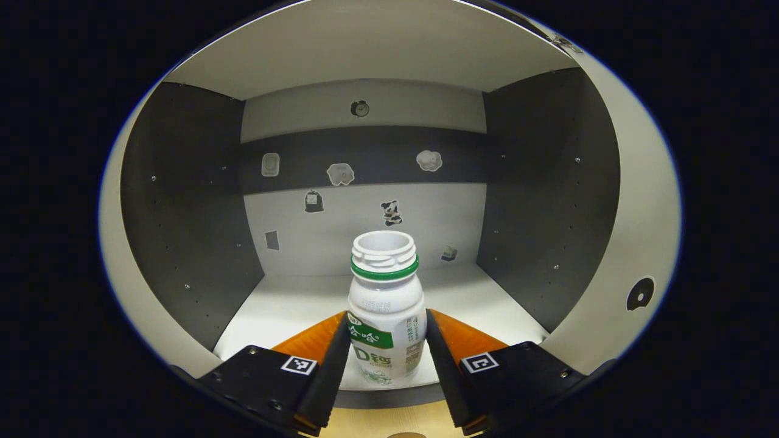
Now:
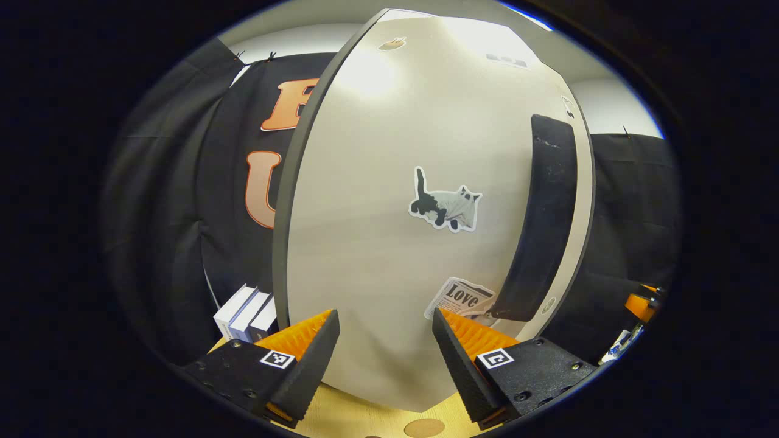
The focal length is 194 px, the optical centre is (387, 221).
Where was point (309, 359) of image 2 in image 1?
on the gripper
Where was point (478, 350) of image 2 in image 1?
on the gripper
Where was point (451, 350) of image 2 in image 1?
on the gripper
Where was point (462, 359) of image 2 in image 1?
on the gripper
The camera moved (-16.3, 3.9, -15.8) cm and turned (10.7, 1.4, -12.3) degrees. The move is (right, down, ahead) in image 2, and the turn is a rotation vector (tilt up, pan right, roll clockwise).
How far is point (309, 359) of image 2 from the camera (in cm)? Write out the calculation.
In image 1: it moves with the camera, so can't triangulate
Depth by eye ≈ 7.1 cm
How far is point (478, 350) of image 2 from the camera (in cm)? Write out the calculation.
In image 1: it moves with the camera, so can't triangulate
Depth by eye ≈ 7.4 cm
